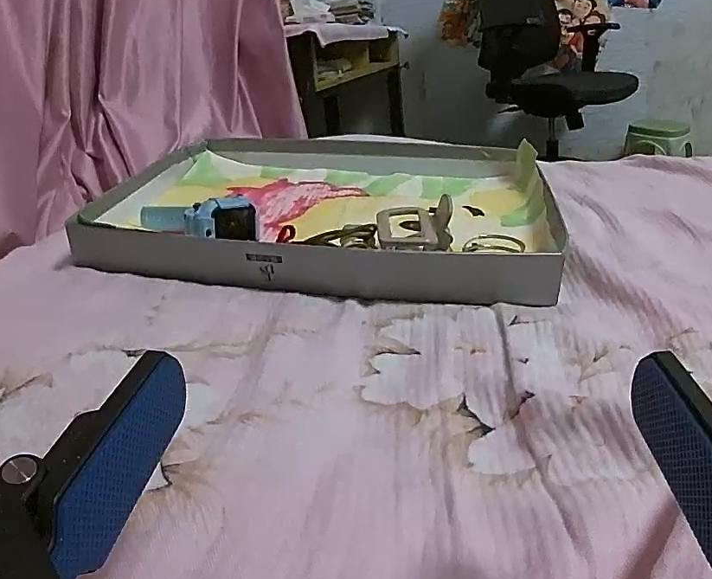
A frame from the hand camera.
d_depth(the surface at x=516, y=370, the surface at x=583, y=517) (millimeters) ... 86
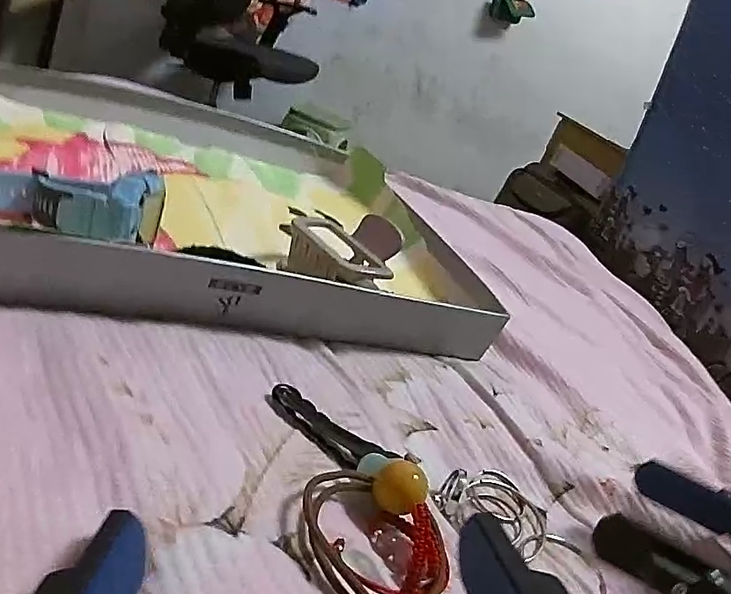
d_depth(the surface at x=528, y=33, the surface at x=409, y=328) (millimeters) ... 2096
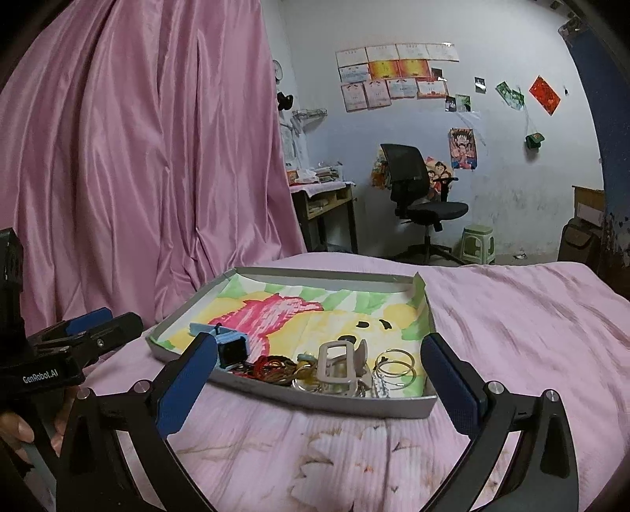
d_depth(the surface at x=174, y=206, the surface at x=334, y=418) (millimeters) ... 585
